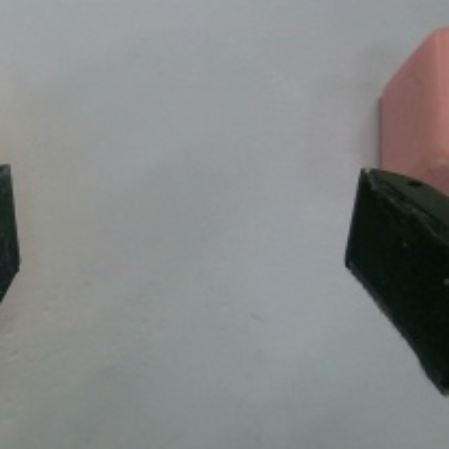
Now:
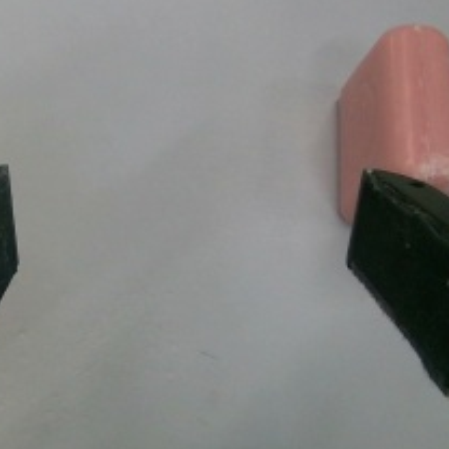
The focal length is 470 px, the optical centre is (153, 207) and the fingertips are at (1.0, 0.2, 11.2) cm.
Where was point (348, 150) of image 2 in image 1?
[390, 140]
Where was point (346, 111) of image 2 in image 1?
[388, 105]
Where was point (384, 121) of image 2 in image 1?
[430, 110]
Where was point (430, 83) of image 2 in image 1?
out of view
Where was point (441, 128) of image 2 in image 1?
out of view
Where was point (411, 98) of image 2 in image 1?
out of view
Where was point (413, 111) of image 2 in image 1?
out of view
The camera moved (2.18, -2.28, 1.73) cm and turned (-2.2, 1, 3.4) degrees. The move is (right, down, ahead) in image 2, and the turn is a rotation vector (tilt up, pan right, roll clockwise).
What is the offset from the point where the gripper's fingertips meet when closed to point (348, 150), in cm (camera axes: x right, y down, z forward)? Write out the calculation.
Same point in image 1: (390, 140)
Lens distortion: small
With the camera's turn undone = (390, 140) rotated by (2.2, -1, -3.4) degrees = (376, 108)
Disparity in y = 108 - 150 = -42 px
Pixels from centre = 108 - 207 = -99 px
Depth = (focal length * move down - pixels from centre * move ahead) / disparity = (470 * (-2.28) - (-99) * 1.73) / (-42) = (-1071.6 - (-171.27)) / (-42) = -900.33 / (-42) = 21.4 cm
Right of the camera = (x - centre x) * depth / focal length = (348 - 153) * 21.4 / 470 = 8.9 cm
Down from the camera = (y - centre y) * depth / focal length = (150 - 207) * 21.4 / 470 = -2.6 cm
From the fingertips = (right, down, depth) - fingertips = (8.9, -2.6, 21.4) - (1.0, 0.2, 11.2) = (7.9, -2.8, 10.2) cm
Is that point where the fingertips would close? no
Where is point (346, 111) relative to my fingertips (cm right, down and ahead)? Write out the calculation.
Same point in image 1: (388, 105)
Lens distortion: small
With the camera's turn undone = (388, 105) rotated by (2.2, -1, -3.4) degrees = (373, 73)
Disparity in y = 73 - 111 = -38 px
Pixels from centre = 73 - 207 = -134 px
Depth = (focal length * move down - pixels from centre * move ahead) / disparity = (470 * (-2.28) - (-134) * 1.73) / (-38) = (-1071.6 - (-231.82)) / (-38) = -839.78 / (-38) = 22.1 cm
Right of the camera = (x - centre x) * depth / focal length = (346 - 153) * 22.1 / 470 = 9.1 cm
Down from the camera = (y - centre y) * depth / focal length = (111 - 207) * 22.1 / 470 = -4.5 cm
From the fingertips = (right, down, depth) - fingertips = (9.1, -4.5, 22.1) - (1.0, 0.2, 11.2) = (8.1, -4.7, 10.9) cm
Is that point where the fingertips would close? no
